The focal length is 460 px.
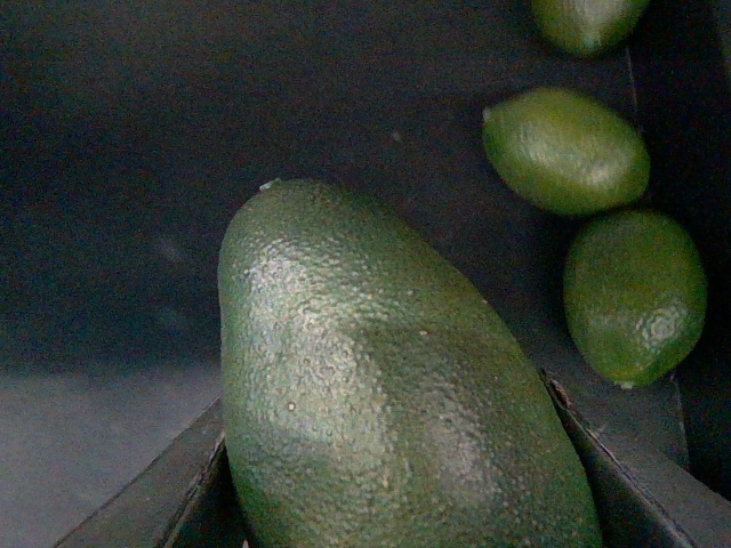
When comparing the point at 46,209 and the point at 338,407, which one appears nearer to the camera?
the point at 338,407

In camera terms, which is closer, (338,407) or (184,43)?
(338,407)

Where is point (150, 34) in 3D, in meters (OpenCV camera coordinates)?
(-0.137, -0.155, 0.286)

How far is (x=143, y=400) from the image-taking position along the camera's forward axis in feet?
0.766

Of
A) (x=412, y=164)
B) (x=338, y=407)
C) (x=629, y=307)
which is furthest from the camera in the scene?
(x=412, y=164)

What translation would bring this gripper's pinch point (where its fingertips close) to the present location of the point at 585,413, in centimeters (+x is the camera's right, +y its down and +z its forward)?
(3.1, 0.1, -2.0)

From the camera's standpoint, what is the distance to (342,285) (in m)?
0.068

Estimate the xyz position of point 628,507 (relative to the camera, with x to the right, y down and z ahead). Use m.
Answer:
(0.040, 0.035, 0.069)

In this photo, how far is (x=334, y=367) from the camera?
0.210ft

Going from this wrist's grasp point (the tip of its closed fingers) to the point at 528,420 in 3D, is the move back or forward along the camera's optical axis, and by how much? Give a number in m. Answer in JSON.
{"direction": "back", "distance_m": 0.034}

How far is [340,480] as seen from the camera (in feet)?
0.197

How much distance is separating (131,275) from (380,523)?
0.779 feet

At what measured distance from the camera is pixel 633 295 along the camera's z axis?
185 millimetres

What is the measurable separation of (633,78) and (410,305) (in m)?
0.245

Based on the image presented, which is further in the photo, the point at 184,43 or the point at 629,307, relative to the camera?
the point at 184,43

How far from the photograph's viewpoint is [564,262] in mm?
220

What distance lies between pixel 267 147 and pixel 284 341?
8.50 inches

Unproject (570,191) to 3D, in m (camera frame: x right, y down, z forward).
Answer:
(0.095, -0.041, 0.210)

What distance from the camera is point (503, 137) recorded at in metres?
0.222

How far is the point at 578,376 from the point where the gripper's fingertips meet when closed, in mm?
147

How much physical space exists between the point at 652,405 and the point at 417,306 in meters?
0.196

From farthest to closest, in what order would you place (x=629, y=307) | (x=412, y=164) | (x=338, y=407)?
(x=412, y=164) → (x=629, y=307) → (x=338, y=407)

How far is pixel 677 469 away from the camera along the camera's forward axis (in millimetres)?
68

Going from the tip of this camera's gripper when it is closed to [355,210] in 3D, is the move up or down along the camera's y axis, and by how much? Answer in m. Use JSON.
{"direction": "up", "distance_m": 0.034}

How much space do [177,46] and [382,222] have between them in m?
0.274

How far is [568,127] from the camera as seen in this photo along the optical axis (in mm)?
204

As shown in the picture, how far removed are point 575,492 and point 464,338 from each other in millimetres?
27
